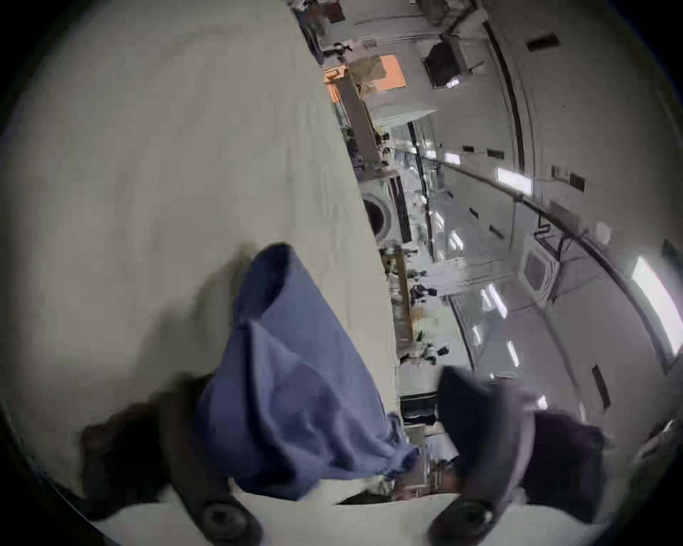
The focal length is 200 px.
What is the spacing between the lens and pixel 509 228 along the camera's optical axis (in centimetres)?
537.6

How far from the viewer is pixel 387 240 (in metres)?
1.648

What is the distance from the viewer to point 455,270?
661.9 cm

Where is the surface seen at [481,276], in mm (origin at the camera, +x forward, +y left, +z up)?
(6289, -5115, -85)

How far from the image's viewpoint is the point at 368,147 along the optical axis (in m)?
1.334

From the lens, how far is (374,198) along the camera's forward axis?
57.00 inches

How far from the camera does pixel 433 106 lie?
4.163m

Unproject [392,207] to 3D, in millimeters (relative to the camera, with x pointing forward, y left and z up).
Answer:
(1467, -384, 508)

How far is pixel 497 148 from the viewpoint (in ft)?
14.912

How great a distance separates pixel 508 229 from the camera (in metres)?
5.428

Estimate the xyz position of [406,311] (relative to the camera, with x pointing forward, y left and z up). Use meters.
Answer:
(2.058, -0.684, -0.406)

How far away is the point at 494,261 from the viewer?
601.8 centimetres
